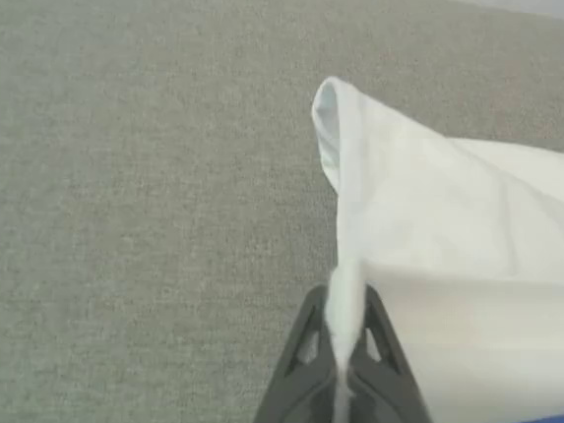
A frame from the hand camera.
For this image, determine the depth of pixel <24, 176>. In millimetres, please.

About 216 mm.

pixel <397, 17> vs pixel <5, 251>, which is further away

Pixel <397, 17>.

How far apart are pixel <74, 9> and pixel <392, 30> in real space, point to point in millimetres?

About 185 mm.

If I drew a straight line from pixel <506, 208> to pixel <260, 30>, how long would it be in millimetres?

About 182 mm.

